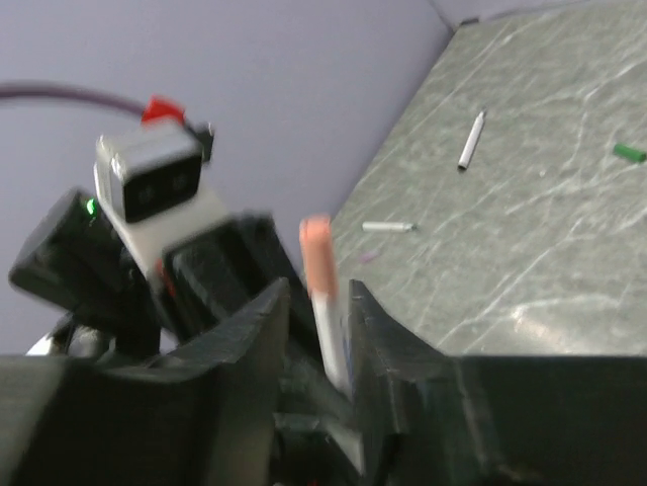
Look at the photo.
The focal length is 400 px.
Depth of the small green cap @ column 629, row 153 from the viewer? The small green cap @ column 629, row 153 appears at a camera distance of 425 millimeters.
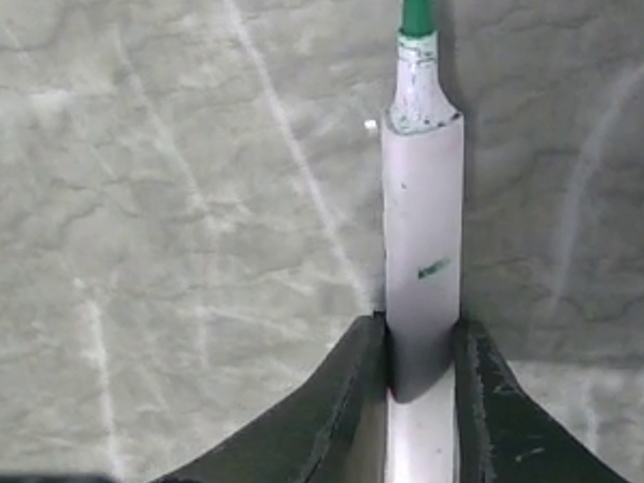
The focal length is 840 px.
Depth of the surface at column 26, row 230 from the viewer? The surface at column 26, row 230 appears at a camera distance of 176 millimeters.
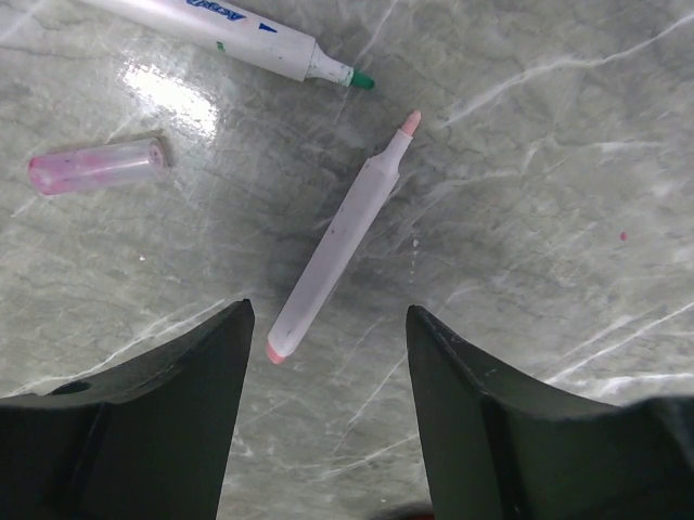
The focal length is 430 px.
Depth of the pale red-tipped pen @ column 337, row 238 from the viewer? The pale red-tipped pen @ column 337, row 238 appears at a camera distance of 161 millimeters.
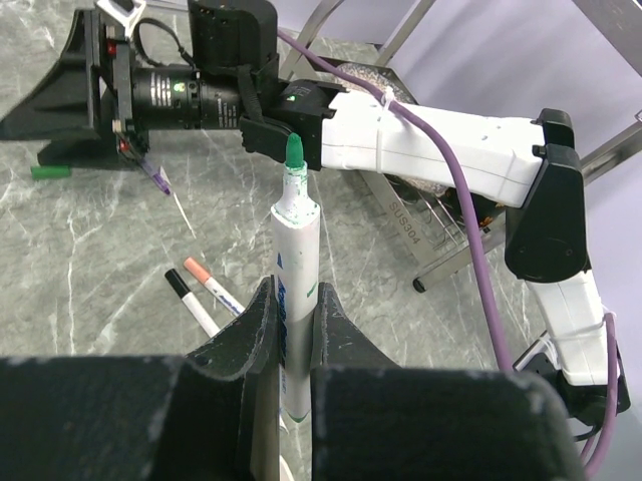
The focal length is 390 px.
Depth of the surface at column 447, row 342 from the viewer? The surface at column 447, row 342 appears at a camera distance of 553 millimeters.
